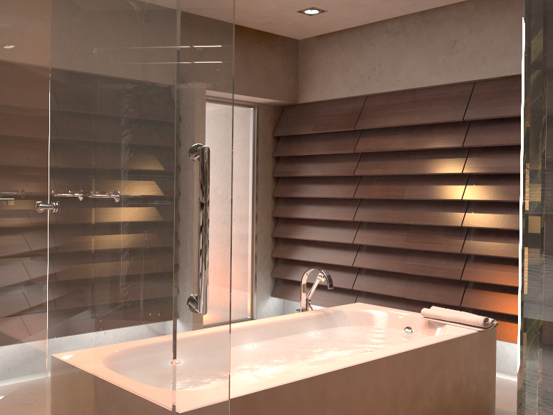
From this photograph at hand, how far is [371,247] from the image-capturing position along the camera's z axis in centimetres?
525

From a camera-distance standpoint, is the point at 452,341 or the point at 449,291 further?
the point at 449,291

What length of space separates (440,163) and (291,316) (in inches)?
75.2

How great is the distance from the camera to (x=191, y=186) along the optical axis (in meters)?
1.54

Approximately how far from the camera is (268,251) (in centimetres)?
597

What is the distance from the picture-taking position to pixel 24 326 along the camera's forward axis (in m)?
1.43

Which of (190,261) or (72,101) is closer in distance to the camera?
(72,101)

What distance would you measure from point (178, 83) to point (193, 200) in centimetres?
29

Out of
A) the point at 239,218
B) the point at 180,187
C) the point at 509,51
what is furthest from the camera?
the point at 239,218

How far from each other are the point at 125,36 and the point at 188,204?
1.40 ft

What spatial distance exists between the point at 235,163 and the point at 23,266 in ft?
14.2

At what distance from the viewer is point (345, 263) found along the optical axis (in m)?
5.34

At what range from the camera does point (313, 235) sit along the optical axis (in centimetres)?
561

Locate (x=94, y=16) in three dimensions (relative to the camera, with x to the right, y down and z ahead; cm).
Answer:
(-43, -45, 146)

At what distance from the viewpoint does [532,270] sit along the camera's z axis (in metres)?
0.19

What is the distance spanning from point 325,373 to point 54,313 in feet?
4.11

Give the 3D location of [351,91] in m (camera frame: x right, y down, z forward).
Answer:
(0.63, -0.99, 5.37)

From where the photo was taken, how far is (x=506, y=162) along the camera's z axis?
435 centimetres

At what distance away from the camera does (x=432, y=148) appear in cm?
473

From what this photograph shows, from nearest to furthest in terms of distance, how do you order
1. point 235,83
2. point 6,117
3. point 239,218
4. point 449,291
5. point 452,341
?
point 6,117, point 452,341, point 449,291, point 235,83, point 239,218

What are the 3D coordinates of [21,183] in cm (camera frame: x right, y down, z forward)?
(-58, -5, 141)

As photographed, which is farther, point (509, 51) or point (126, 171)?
point (509, 51)

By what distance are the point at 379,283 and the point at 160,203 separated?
12.6 feet
